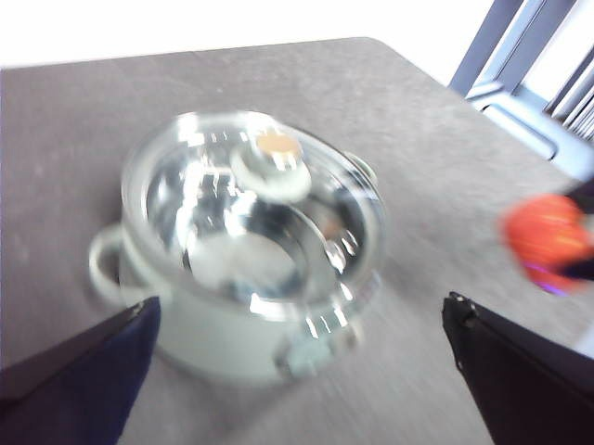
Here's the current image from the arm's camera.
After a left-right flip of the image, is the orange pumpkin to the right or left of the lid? left
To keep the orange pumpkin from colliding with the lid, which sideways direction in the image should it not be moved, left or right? left
